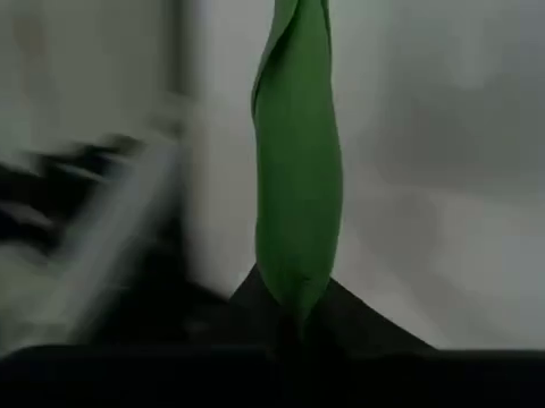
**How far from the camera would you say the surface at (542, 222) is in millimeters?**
118 mm

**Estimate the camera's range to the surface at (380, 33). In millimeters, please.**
122 mm

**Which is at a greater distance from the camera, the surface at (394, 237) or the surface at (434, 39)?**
The surface at (394, 237)

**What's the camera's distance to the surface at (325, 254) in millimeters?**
77 mm

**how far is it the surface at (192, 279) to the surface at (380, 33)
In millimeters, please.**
169 mm

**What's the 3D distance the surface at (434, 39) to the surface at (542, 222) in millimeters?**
67 mm

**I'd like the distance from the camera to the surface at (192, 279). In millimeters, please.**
225 mm

